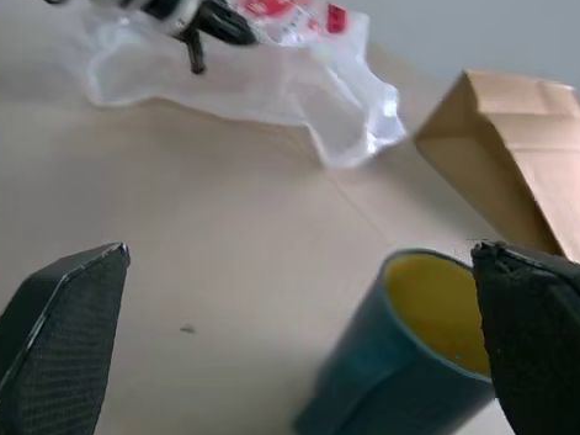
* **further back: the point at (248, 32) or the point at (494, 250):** The point at (248, 32).
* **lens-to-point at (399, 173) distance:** 52.4 centimetres.
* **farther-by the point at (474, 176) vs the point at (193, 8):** 14.0 centimetres.
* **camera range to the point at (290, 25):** 49.5 centimetres.
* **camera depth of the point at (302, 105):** 46.9 centimetres.
